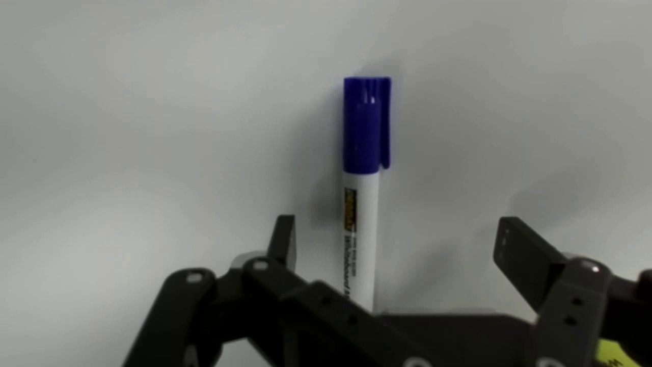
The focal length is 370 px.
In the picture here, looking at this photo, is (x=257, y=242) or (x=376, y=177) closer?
(x=376, y=177)

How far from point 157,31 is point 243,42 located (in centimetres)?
3.5

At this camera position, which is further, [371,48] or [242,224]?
[242,224]

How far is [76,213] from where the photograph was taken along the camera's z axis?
7.14 inches

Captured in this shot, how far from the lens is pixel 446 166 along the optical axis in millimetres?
162

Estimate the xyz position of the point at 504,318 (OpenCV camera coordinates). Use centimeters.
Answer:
(4.5, 3.4, 9.5)

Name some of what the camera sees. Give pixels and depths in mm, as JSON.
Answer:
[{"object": "marker", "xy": [361, 204], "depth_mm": 157}]

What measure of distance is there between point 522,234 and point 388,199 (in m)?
0.06

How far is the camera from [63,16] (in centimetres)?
15.2

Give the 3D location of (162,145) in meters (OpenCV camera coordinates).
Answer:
(-0.074, -0.018, 0.167)

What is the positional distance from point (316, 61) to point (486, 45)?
0.219ft

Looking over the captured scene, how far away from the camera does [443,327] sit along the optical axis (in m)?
0.09

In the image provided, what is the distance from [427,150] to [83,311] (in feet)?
0.65

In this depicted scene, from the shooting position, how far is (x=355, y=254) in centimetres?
16.6

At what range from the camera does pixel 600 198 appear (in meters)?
0.16

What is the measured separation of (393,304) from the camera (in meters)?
0.19

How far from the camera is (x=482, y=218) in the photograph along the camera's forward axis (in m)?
0.17
